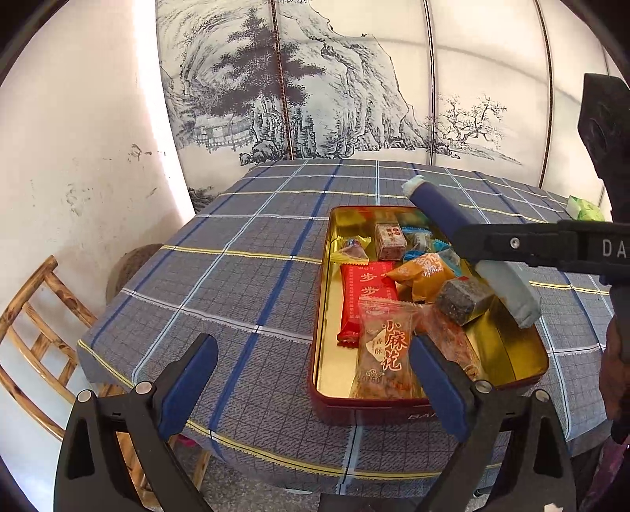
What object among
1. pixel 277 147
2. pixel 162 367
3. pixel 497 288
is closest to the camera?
pixel 497 288

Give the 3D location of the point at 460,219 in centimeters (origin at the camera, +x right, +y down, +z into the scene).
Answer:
(8.3, -2.7, 11.8)

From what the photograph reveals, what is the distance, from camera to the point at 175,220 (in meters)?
0.976

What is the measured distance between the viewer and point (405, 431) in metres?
0.135

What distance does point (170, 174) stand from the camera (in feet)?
2.921

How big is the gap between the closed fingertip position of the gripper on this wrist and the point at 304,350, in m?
0.079

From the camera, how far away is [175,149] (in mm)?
808

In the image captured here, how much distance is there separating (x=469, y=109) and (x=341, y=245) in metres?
0.759

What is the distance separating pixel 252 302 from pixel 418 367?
190 millimetres

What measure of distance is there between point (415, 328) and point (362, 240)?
0.142 m

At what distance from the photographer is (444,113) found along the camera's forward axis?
23.75 inches

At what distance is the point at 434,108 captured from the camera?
0.602 meters

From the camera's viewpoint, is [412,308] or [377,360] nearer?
[377,360]

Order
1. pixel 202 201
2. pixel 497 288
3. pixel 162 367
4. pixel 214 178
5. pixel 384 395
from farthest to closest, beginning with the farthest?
pixel 202 201 > pixel 214 178 > pixel 162 367 > pixel 384 395 > pixel 497 288

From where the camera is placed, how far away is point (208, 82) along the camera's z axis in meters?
0.622

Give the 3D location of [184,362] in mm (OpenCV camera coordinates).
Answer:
(-50, 37, 80)

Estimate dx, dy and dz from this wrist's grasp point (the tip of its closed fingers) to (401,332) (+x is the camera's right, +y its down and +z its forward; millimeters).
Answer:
(66, 14, 39)

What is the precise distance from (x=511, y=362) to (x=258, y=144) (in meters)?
0.904

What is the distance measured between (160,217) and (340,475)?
1.091 meters

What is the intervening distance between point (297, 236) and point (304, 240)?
1.8 centimetres

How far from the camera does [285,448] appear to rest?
13.3 centimetres

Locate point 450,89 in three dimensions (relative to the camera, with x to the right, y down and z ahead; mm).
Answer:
(451, -590, 540)

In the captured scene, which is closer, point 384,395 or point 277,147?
point 384,395

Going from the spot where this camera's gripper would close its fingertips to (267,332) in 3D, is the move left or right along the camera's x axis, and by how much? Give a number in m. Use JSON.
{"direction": "left", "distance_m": 0.042}

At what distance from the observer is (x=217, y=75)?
0.603m

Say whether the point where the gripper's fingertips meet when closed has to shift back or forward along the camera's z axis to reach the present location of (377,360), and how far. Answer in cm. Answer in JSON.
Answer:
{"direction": "forward", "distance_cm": 2.9}

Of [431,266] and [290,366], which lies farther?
[431,266]
